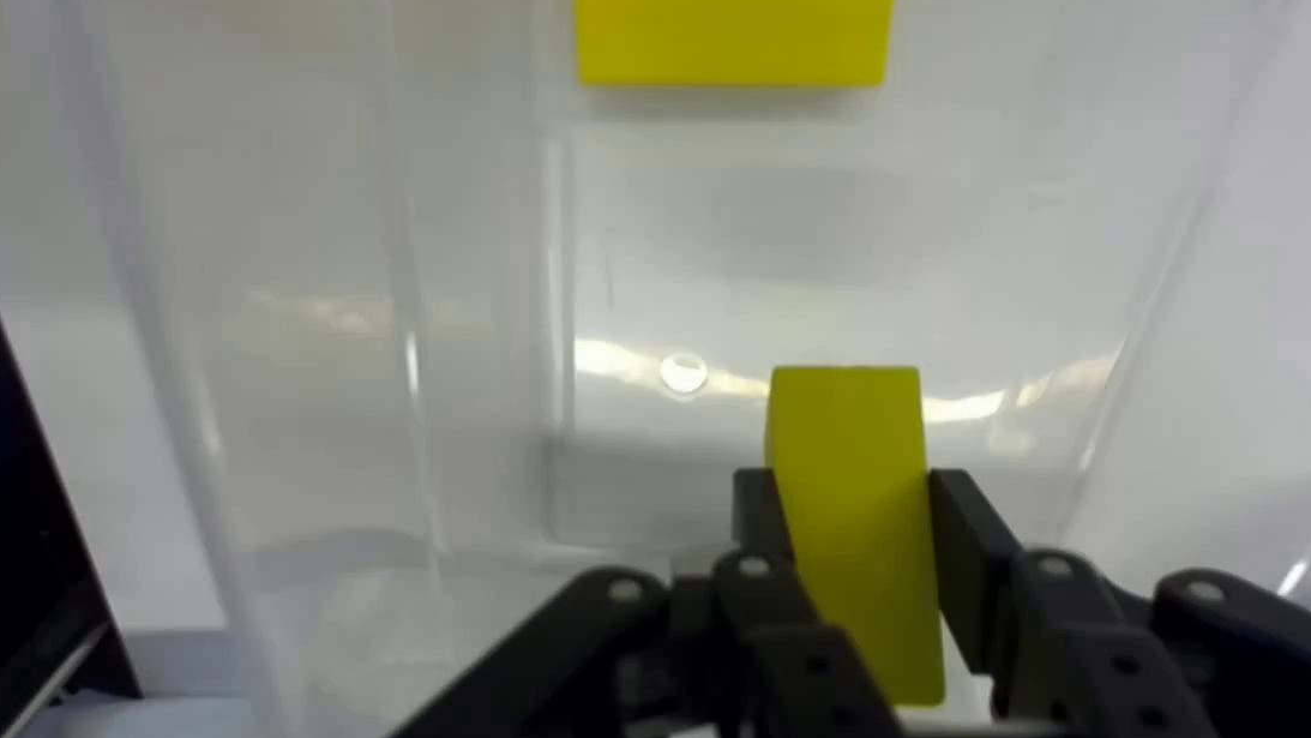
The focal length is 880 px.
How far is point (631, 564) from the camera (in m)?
0.254
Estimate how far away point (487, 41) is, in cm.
17.7
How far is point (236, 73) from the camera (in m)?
0.181
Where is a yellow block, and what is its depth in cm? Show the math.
Position in the image: (653, 39)
Opposite edges: (576, 40), (885, 40)
Size in pixels = 885 - 576 = 309 px
Actual size ~ 5.8 cm
Depth = focal length * actual size / size in pixels = 880 * 5.8 / 309 = 16.5 cm
